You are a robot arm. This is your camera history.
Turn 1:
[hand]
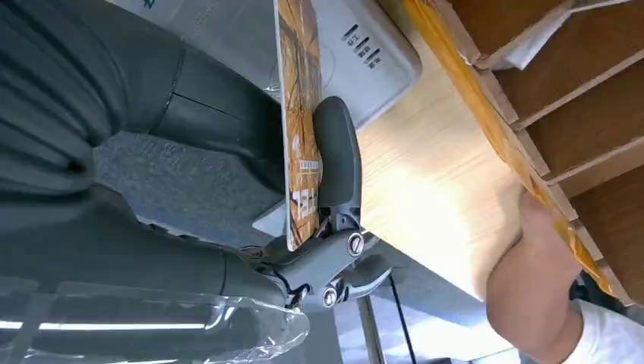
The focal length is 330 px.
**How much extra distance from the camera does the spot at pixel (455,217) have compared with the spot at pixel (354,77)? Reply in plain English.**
The front-to-back separation from the spot at pixel (354,77) back to the spot at pixel (455,217) is 6.7 inches.

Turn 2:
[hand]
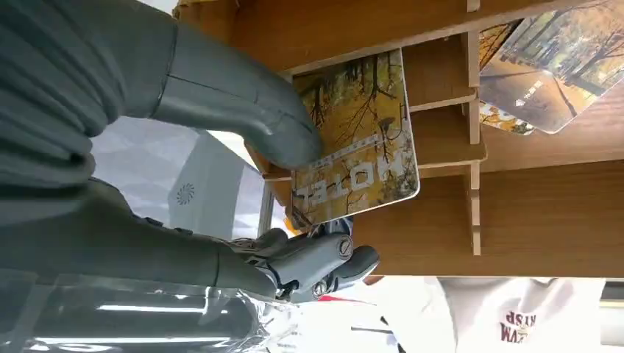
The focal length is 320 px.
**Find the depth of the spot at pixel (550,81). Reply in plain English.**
The camera is separated from the spot at pixel (550,81) by 5.6 inches.

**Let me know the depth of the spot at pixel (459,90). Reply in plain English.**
The estimated depth of the spot at pixel (459,90) from the camera is 4.6 inches.

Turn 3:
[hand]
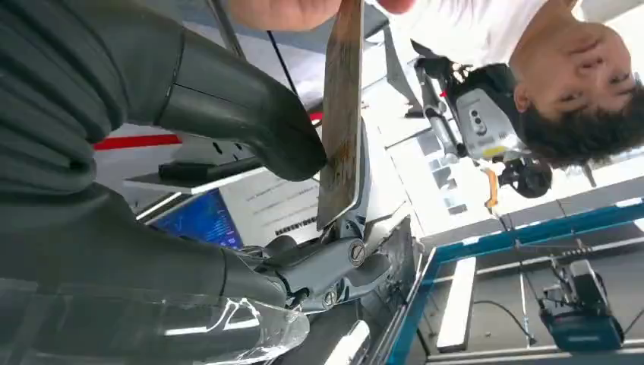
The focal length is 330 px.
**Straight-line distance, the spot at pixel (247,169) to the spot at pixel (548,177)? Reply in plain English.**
The Euclidean distance from the spot at pixel (247,169) to the spot at pixel (548,177) measures 62.2 inches.

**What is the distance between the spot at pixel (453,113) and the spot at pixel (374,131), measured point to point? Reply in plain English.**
Going straight from the spot at pixel (453,113) to the spot at pixel (374,131) covers 176.1 inches.

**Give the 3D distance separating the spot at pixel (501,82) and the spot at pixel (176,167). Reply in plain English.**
The spot at pixel (501,82) and the spot at pixel (176,167) sit about 59.5 inches from each other.

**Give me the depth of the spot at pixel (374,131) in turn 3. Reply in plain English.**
The distance between the lens and the spot at pixel (374,131) in turn 3 is 246.4 inches.

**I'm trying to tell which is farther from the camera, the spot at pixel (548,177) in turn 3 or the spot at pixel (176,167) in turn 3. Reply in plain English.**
Between the spot at pixel (548,177) in turn 3 and the spot at pixel (176,167) in turn 3, the object deeper in the scene is the spot at pixel (548,177) in turn 3.

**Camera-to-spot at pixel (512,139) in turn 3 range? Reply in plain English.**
In camera coordinates, the spot at pixel (512,139) in turn 3 has a depth of 62.0 inches.

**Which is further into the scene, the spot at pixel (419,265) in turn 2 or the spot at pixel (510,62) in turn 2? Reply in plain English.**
For the spot at pixel (419,265) in turn 2 versus the spot at pixel (510,62) in turn 2, the deeper object is the spot at pixel (419,265) in turn 2.

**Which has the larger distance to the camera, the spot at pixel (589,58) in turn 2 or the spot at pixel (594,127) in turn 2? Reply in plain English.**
Of the two, the spot at pixel (589,58) in turn 2 and the spot at pixel (594,127) in turn 2, the farther is the spot at pixel (594,127) in turn 2.

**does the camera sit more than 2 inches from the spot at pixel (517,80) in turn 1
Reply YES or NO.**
YES

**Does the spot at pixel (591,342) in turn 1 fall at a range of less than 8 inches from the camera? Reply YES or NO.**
NO

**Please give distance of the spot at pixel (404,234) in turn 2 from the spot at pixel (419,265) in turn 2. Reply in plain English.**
The straight-line distance between the spot at pixel (404,234) in turn 2 and the spot at pixel (419,265) in turn 2 is 0.8 inches.

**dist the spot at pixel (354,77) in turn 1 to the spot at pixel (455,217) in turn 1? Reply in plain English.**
The real-world distance between the spot at pixel (354,77) in turn 1 and the spot at pixel (455,217) in turn 1 is approximately 8.8 inches.

